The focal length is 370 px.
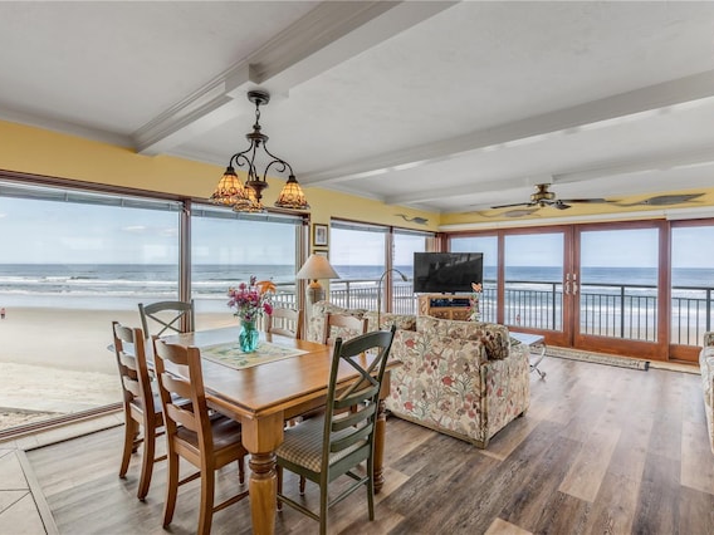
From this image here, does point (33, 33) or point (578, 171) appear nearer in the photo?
point (33, 33)

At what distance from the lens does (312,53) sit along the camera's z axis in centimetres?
176

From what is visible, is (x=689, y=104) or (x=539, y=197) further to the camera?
(x=539, y=197)

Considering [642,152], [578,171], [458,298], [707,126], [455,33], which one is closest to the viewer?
[455,33]

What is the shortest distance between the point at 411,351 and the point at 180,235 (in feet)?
8.49

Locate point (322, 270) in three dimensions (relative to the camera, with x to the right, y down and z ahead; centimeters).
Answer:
(-37, 3, 403)

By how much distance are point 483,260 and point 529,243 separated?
887 millimetres

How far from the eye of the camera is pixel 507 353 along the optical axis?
286 centimetres

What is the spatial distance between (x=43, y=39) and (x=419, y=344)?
293cm

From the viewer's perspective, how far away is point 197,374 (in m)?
1.66

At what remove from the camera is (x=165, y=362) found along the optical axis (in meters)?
2.18

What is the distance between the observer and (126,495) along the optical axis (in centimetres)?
221

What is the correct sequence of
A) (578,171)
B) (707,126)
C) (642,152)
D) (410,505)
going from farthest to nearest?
(578,171), (642,152), (707,126), (410,505)

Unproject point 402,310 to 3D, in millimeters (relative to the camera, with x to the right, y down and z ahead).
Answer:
(928, 869, 7449)

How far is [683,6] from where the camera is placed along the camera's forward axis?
1.54 meters

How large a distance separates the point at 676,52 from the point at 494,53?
3.03ft

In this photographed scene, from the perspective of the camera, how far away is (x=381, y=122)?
9.70 feet

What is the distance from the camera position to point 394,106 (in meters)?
2.64

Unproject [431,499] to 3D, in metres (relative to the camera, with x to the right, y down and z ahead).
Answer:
(0.44, 1.34, 2.15)

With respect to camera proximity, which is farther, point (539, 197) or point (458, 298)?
point (458, 298)

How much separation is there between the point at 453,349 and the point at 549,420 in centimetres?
124

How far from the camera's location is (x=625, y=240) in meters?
5.53

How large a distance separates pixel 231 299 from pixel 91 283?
2278mm
